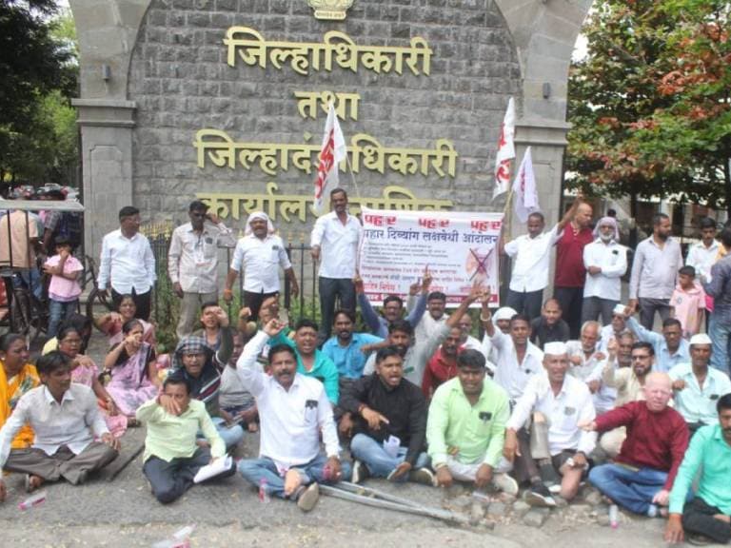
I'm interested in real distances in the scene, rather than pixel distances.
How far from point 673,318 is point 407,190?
12.1 ft

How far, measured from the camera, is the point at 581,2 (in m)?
8.50

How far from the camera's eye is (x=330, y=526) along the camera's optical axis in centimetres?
427

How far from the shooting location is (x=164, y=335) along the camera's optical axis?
7531 millimetres

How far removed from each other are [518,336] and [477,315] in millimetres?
2143

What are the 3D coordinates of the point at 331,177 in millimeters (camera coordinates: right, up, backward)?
(-276, 793, -6791)

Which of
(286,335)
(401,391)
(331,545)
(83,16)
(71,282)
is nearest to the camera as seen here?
(331,545)

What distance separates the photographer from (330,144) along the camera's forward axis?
6779 mm

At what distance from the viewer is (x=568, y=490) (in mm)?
4504

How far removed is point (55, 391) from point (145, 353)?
101cm

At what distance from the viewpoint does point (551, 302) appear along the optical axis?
5.80 m

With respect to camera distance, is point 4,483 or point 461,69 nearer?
point 4,483

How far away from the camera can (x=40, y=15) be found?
371 inches

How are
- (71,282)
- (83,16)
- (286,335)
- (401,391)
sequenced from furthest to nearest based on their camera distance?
(83,16), (71,282), (286,335), (401,391)

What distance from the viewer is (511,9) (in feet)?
28.2

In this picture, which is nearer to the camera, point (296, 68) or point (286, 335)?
point (286, 335)

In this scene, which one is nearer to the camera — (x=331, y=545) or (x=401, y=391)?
(x=331, y=545)

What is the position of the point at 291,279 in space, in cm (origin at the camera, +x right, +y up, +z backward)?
(-60, -4, -677)

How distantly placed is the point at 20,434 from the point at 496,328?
2.97m

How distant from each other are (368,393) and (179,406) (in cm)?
111

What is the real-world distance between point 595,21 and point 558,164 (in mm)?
5968

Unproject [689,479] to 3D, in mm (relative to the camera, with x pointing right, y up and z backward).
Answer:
(1632, -1039, -4074)

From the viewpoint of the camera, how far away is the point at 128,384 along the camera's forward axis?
5594 millimetres
